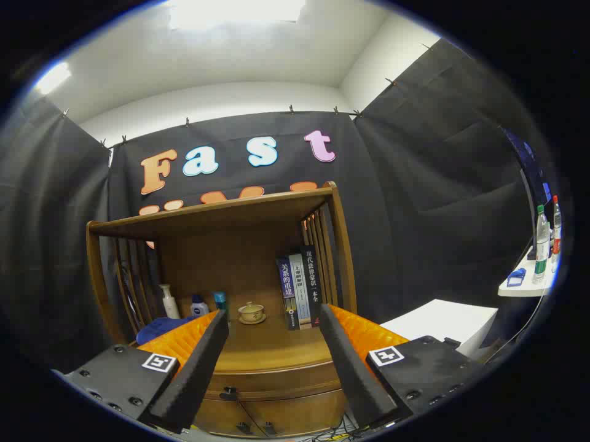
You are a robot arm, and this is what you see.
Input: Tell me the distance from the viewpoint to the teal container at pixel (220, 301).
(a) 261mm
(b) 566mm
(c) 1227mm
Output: b
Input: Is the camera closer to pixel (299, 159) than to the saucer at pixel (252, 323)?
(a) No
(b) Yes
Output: a
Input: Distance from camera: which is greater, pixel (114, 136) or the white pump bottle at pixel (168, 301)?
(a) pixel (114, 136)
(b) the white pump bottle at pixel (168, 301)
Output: a
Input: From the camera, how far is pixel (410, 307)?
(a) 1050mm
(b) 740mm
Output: a
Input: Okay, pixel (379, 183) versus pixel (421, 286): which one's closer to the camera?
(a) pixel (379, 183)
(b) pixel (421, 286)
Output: b
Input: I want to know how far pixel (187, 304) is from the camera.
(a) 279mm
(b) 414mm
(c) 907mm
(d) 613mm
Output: d
